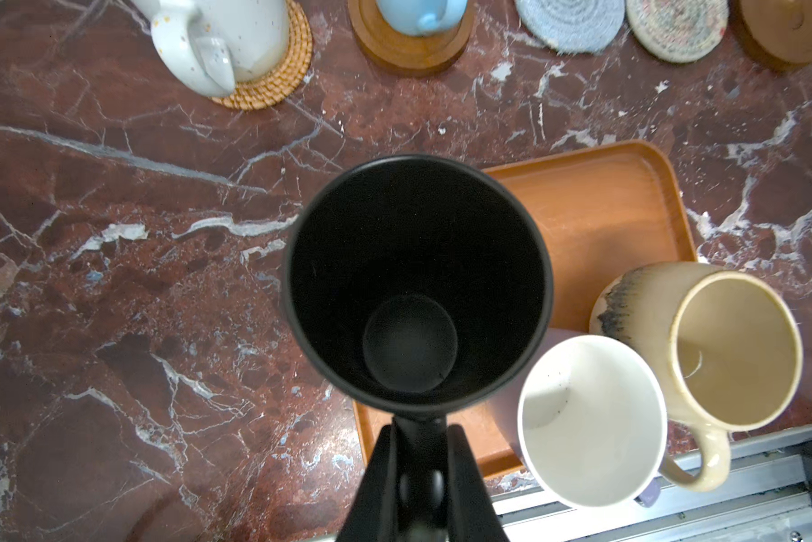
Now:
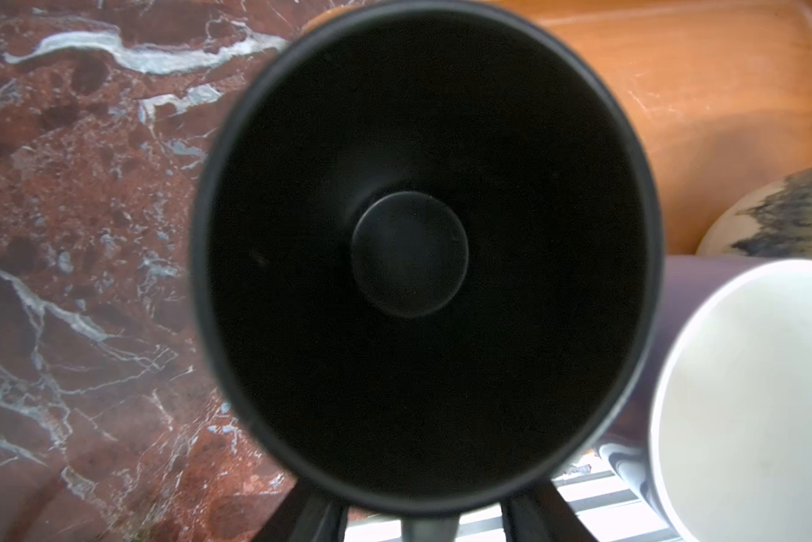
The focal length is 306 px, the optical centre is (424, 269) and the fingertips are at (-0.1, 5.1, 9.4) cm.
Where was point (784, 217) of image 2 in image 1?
[615, 301]
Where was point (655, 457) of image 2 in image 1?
[525, 454]
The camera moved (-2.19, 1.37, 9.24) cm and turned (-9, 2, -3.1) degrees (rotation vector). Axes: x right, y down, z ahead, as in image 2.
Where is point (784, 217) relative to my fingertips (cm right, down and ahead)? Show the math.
In image 1: (615, 301)
Lens distortion: small
With the camera's turn undone = (615, 301) rotated by (9, -2, 3.1) degrees = (599, 262)
Parallax in x = 599 - 784 = -185 px
Pixels from centre = 599 - 424 = 175 px
Depth = (focal length × move right - pixels from centre × move ahead) / parallax = (306 × (-2.19) - 175 × 9.24) / (-185) = (-670.14 - 1617) / (-185) = -2287.14 / (-185) = 12.4 cm
Right of the camera ≈ 14.7 cm
Down from the camera ≈ -2.0 cm
From the fingertips = (right, down, depth) - fingertips = (14.7, -2.0, 12.4) - (-0.1, 5.1, 9.4) = (14.8, -7.1, 3.0) cm
Between the fingers? no
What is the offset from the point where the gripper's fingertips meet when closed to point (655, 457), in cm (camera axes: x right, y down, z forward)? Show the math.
In image 1: (525, 454)
Lens distortion: small
With the camera's turn undone = (525, 454) rotated by (9, -2, 3.1) degrees = (498, 397)
Parallax in x = 498 - 655 = -157 px
Pixels from centre = 498 - 424 = 74 px
Depth = (focal length × move right - pixels from centre × move ahead) / parallax = (306 × (-2.19) - 74 × 9.24) / (-157) = (-670.14 - 683.76) / (-157) = -1353.9 / (-157) = 8.6 cm
Right of the camera ≈ 6.5 cm
Down from the camera ≈ 5.0 cm
From the fingertips = (right, down, depth) - fingertips = (6.5, 5.0, 8.6) - (-0.1, 5.1, 9.4) = (6.6, -0.1, -0.8) cm
Between the fingers? no
